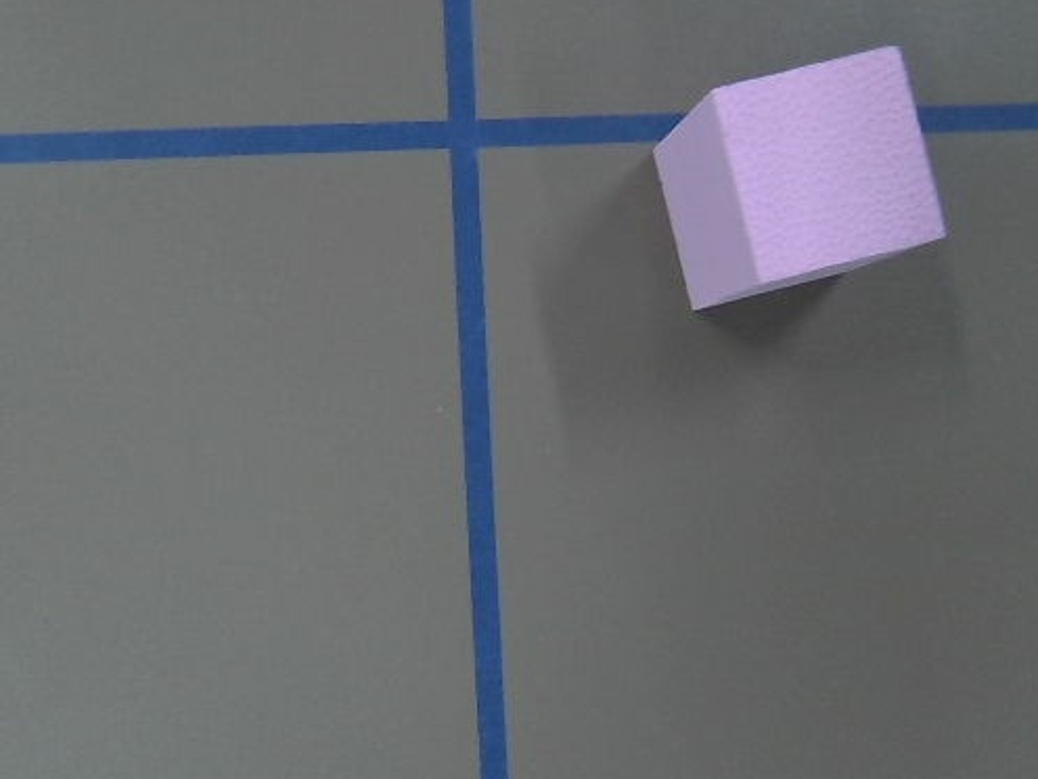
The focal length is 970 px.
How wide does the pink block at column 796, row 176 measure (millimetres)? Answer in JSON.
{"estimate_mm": 81}

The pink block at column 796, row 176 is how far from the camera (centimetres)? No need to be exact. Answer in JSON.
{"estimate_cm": 29}

